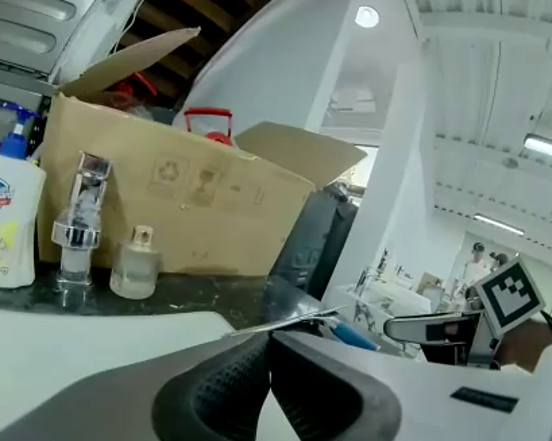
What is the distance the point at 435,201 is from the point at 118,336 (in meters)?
6.544

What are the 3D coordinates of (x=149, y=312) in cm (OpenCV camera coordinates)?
(-17.6, 12.7, 23.8)

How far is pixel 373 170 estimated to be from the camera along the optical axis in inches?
58.83

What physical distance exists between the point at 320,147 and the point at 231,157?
0.454 metres

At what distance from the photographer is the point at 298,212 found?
0.550 m

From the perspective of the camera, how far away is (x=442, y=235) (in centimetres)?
485.6

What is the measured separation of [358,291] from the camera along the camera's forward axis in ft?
3.467

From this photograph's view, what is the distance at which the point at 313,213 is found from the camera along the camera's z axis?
4.045ft

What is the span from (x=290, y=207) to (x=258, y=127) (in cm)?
62.1

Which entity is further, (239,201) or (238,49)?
(238,49)

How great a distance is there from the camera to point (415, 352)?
64.4 cm

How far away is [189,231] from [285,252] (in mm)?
805

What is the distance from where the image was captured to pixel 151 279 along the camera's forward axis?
26.4 centimetres

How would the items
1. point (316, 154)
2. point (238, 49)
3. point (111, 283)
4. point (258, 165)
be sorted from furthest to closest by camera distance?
1. point (238, 49)
2. point (316, 154)
3. point (258, 165)
4. point (111, 283)

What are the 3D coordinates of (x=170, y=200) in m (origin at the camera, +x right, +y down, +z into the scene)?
(-0.173, -0.035, 0.312)

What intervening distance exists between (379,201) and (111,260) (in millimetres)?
1555

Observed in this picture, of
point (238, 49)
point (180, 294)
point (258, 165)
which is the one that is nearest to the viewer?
point (180, 294)

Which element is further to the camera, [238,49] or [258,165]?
[238,49]

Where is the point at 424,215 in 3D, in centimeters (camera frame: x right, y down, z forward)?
(433.2, -20.9, 527.3)

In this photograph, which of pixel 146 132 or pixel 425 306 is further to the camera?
pixel 425 306

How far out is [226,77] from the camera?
152.7 cm

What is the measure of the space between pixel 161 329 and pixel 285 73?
1266 mm

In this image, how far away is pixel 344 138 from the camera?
4311 millimetres
